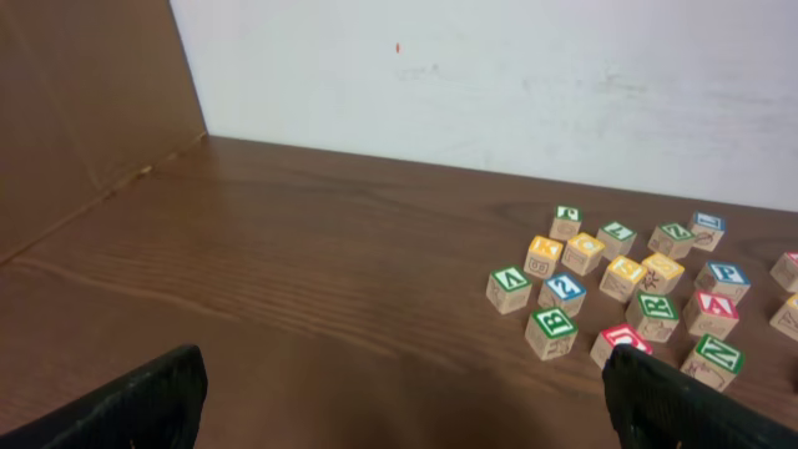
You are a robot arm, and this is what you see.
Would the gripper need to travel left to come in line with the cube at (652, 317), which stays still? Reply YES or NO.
NO
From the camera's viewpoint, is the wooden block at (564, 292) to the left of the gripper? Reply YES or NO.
NO
